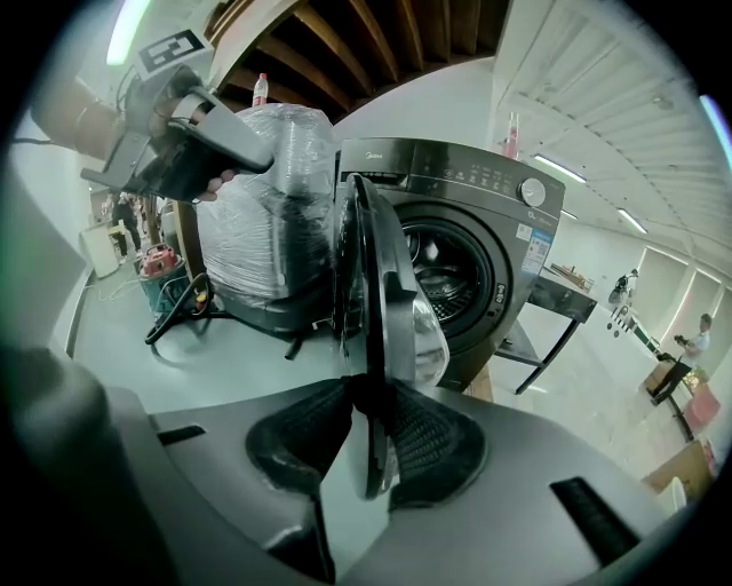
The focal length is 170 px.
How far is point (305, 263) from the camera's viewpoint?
795 mm

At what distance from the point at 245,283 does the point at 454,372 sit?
95.8 centimetres

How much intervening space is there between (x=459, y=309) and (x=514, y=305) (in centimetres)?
18.0

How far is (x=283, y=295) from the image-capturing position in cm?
73.3

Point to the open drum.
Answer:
(458, 258)

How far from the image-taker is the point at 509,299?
0.386 metres

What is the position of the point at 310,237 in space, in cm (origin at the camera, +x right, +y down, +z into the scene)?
(-28.1, -27.3, 77.1)

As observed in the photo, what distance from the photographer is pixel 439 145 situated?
300mm

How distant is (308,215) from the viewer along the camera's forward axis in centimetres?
70.9

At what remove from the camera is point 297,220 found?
0.664m

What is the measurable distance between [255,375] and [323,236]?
74.7 cm

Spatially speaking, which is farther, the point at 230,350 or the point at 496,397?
the point at 496,397

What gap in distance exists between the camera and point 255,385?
0.605 metres

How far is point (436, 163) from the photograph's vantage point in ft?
1.048

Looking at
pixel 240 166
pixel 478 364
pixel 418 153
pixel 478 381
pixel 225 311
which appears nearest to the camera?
pixel 240 166

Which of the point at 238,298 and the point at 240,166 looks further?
the point at 238,298

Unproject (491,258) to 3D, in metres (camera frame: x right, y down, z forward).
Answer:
(0.299, -0.092, 0.372)

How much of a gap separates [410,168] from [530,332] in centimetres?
154.0
